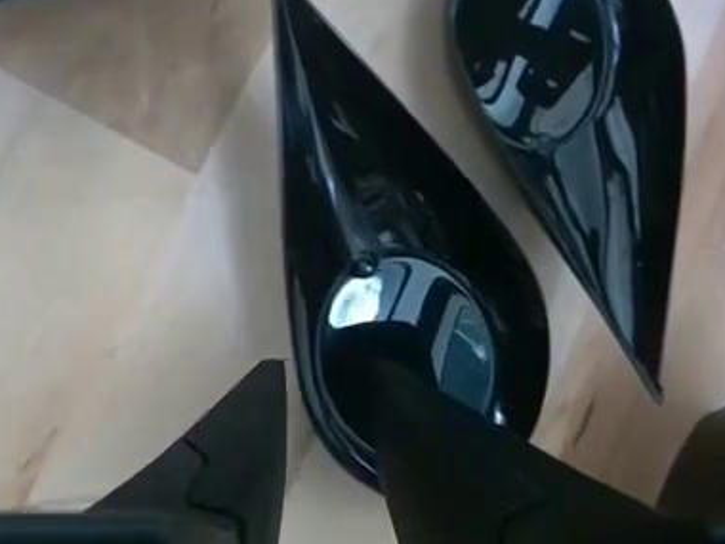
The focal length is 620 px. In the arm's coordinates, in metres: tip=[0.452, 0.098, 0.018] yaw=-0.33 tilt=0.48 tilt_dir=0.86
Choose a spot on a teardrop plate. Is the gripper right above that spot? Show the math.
Teardrop plate: at (413, 323)
Spot straight below the gripper: (330, 382)
Error right in the image ≈ 0.014 m
Error up in the image ≈ 0.010 m
Image right, in the arm's axes = (cos(yaw), sin(yaw)) = (cos(-0.33), sin(-0.33)) = (0.946, -0.324)
Image up, in the arm's axes = (-sin(yaw), cos(yaw)) = (0.324, 0.946)
Move = error right · image right + error up · image up = 0.014 · (0.946, -0.324) + 0.010 · (0.324, 0.946) = (0.016, 0.005) m
Target = tip + move = (0.452, 0.098) + (0.016, 0.005) = (0.468, 0.103) m
Length of the move = √(0.016² + 0.005²) = 0.017 m
Lined up (within 0.02 m)? 0.017 < 0.02, so yes
